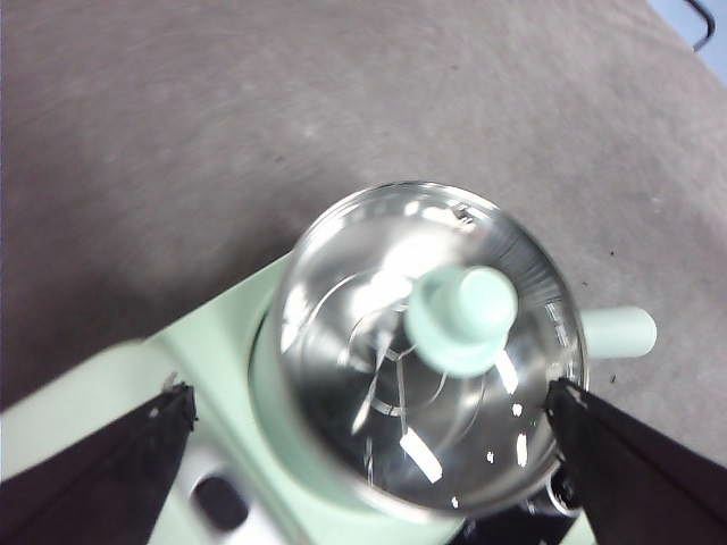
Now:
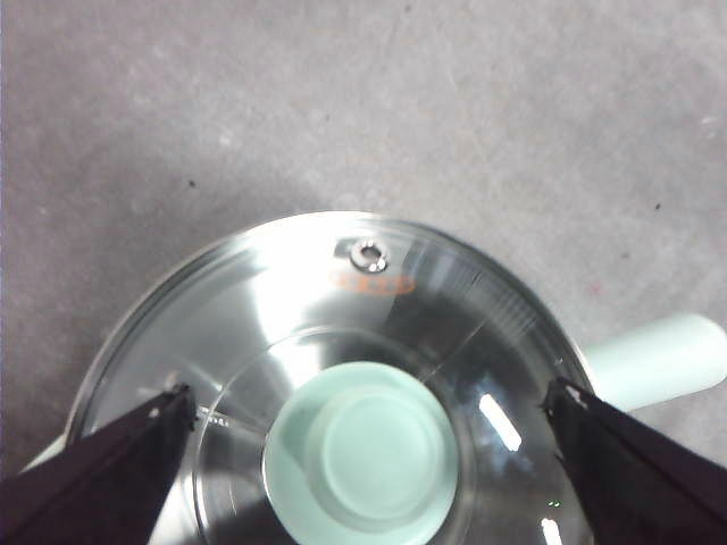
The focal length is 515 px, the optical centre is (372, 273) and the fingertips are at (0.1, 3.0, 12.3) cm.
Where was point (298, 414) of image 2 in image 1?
[427, 286]
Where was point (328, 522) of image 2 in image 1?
[441, 340]
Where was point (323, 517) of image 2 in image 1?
[437, 337]
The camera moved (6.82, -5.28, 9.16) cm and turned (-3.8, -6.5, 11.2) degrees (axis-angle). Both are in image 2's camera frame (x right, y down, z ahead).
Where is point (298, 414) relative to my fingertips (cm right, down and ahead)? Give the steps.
Match in image 1: (427, 286)
Lens distortion: small
Without the rotation = (427, 286) rotated by (3.8, 6.5, -11.2) degrees = (485, 235)
Shift in x = 485 - 298 = 187 px
Pixels from centre = 485 - 372 = 113 px
Depth = (focal length * move right - pixels from centre * move ahead) / shift = (515 * 6.82 - 113 * 9.16) / 187 = (3512.3 - 1035.08) / 187 = 2477.22 / 187 = 13.2 cm
Right of the camera = (x - centre x) * depth / focal length = (298 - 372) * 13.2 / 515 = -1.9 cm
Down from the camera = (y - centre y) * depth / focal length = (414 - 273) * 13.2 / 515 = 3.6 cm
From the fingertips = (right, down, depth) - fingertips = (-1.9, 3.6, 13.2) - (0.1, 3.0, 12.3) = (-2.0, 0.6, 0.9) cm
Would the fingertips close on that exact spot? maybe
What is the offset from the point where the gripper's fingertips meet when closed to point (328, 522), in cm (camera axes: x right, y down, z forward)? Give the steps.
Match in image 1: (441, 340)
Lens distortion: small
Without the rotation = (441, 340) rotated by (3.8, 6.5, -11.2) degrees = (509, 286)
Shift in y = 286 - 522 = -236 px
Pixels from centre = 286 - 273 = 13 px
Depth = (focal length * move down - pixels from centre * move ahead) / shift = (515 * (-5.28) - 13 * 9.16) / (-236) = (-2719.2 - 119.08) / (-236) = -2838.28 / (-236) = 12.0 cm
Right of the camera = (x - centre x) * depth / focal length = (328 - 372) * 12.0 / 515 = -1.0 cm
Down from the camera = (y - centre y) * depth / focal length = (522 - 273) * 12.0 / 515 = 5.8 cm
From the fingertips = (right, down, depth) - fingertips = (-1.0, 5.8, 12.0) - (0.1, 3.0, 12.3) = (-1.1, 2.8, -0.3) cm
Would the fingertips close on that exact spot? no
